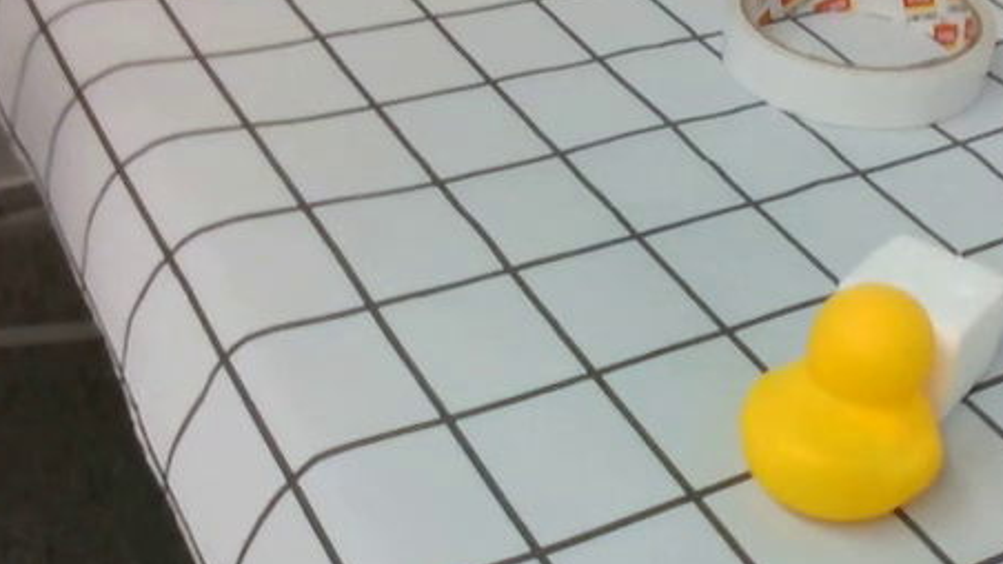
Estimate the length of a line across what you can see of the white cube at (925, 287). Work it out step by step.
Physical span ≈ 3.9 cm
Edges: (890, 241), (987, 366)
Apparent span = √((987 − 890)² + (366 − 241)²) = 158 px
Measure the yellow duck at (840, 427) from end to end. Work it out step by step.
Physical span ≈ 5.0 cm
Edges: (830, 298), (848, 520)
Apparent span = √((848 − 830)² + (520 − 298)²) = 223 px
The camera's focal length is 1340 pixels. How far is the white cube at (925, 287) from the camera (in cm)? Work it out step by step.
Distance from the camera = focal length × physical span ÷ apparent span = 1340 × 3.9 ÷ 158 = 33.1 cm
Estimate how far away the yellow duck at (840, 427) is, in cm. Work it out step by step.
Distance from the camera = focal length × physical span ÷ apparent span = 1340 × 5.0 ÷ 223 = 30.0 cm
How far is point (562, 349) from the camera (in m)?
0.333
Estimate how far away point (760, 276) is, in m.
0.362
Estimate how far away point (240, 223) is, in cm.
35.8
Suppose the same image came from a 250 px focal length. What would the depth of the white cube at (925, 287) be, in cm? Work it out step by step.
Distance from the camera = focal length × physical span ÷ apparent span = 250 × 3.9 ÷ 158 = 6.2 cm
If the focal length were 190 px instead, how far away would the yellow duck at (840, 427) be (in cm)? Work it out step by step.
Distance from the camera = focal length × physical span ÷ apparent span = 190 × 5.0 ÷ 223 = 4.3 cm
